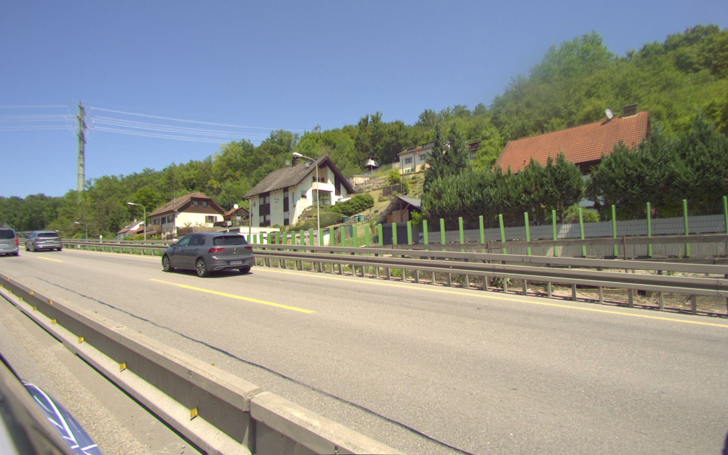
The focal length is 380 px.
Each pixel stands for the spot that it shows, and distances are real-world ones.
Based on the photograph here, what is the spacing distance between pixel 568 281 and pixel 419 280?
4.64 meters

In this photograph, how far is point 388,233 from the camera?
103 ft

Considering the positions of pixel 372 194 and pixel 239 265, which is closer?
pixel 239 265

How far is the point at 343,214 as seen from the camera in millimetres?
52477

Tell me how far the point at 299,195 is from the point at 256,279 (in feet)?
139

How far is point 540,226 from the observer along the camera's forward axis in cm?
1767

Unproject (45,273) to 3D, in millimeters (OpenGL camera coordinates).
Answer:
(-12428, -1821, -15012)

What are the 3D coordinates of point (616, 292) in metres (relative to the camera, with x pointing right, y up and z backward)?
(5.69, -1.41, -8.33)

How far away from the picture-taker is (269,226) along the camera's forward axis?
189 feet

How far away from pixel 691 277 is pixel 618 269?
126 centimetres

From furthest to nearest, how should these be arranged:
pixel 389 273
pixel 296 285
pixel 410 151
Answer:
pixel 410 151 → pixel 389 273 → pixel 296 285

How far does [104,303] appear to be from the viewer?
26.8 feet

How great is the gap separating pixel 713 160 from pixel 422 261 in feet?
36.9

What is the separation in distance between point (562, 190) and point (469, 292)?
397 inches

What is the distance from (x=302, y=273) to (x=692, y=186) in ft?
46.3

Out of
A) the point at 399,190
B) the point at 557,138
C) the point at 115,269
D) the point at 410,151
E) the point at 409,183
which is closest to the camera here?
the point at 115,269

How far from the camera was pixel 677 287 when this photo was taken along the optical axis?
22.6ft

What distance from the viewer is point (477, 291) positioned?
9.39m

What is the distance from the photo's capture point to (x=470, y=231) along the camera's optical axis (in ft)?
65.7

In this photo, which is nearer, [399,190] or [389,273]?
[389,273]

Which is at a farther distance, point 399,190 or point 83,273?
point 399,190

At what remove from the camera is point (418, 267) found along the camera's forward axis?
10545mm

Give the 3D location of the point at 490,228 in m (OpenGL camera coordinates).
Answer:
(6.91, -0.12, -19.70)
